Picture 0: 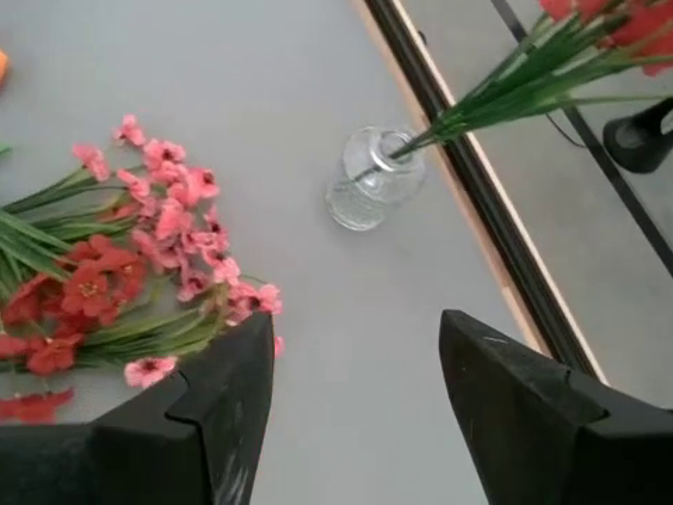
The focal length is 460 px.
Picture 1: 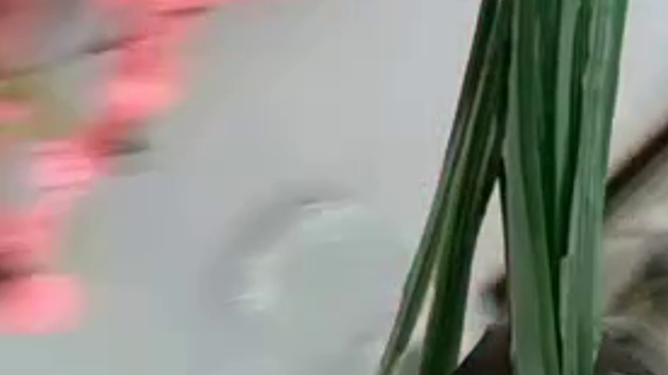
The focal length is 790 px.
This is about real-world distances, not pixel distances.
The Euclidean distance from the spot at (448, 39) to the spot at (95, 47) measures 16.3 cm.
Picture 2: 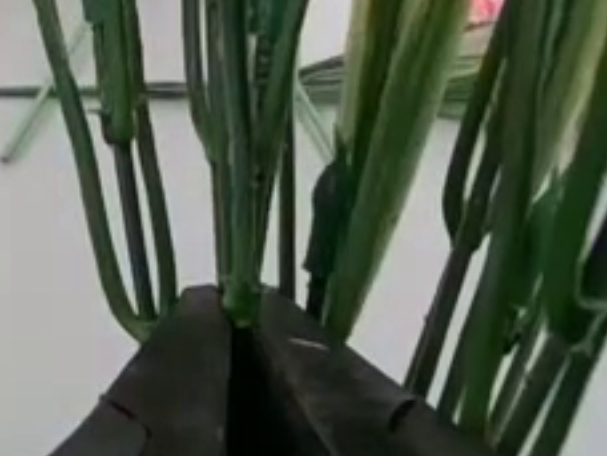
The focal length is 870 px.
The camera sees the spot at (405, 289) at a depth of 40.5 cm.
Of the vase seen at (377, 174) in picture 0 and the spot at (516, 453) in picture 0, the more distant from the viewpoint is the vase seen at (377, 174) in picture 0.
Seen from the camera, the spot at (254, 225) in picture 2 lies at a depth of 11.7 cm.
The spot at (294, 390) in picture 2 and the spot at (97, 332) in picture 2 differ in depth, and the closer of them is the spot at (294, 390) in picture 2.
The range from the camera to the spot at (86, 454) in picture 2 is 6.2 cm.
